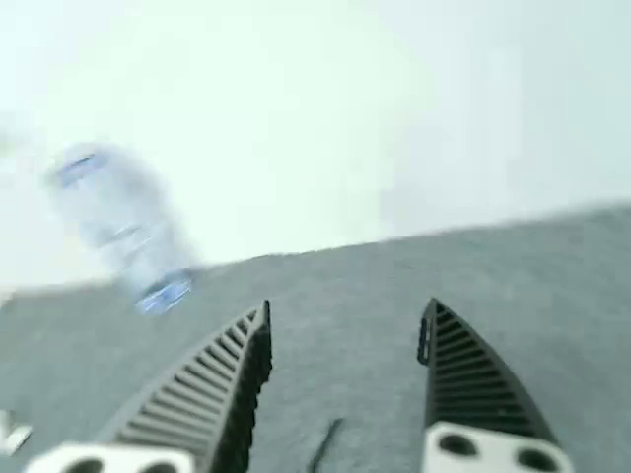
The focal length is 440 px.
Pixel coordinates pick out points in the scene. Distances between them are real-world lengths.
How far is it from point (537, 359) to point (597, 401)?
0.194ft

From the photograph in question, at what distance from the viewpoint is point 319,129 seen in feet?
1.592

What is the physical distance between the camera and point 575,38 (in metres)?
0.437

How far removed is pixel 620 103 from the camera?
18.93 inches

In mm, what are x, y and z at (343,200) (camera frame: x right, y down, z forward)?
(37, -45, 544)

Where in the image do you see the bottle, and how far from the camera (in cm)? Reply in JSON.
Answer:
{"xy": [118, 222], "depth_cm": 50.6}

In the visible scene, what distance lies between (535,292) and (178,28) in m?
0.460

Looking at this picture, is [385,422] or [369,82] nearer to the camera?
[385,422]

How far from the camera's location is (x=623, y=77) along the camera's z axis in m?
0.461

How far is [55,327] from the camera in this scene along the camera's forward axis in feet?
1.850

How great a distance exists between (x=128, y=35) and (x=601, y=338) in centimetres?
54.8

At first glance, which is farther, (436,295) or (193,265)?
(193,265)

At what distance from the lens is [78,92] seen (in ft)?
1.499

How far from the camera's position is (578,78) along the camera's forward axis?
1.515 ft

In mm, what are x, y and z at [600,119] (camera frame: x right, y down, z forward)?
(317, -130, 492)

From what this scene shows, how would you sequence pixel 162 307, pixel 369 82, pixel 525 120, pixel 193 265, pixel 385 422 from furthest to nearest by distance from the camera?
1. pixel 193 265
2. pixel 162 307
3. pixel 525 120
4. pixel 369 82
5. pixel 385 422

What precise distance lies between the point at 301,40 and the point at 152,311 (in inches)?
14.32

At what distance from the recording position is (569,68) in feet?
1.493
